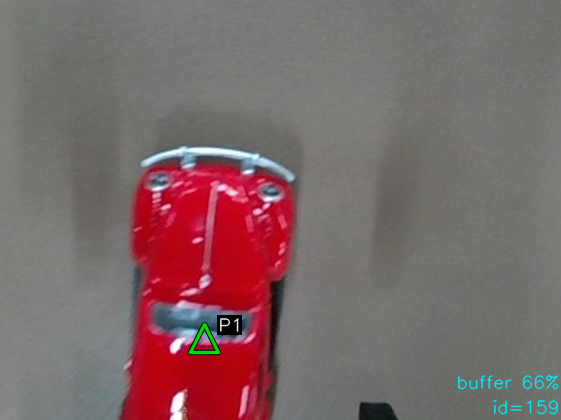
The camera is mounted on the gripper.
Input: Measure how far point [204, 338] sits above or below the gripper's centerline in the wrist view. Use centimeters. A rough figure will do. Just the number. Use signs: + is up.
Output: +2
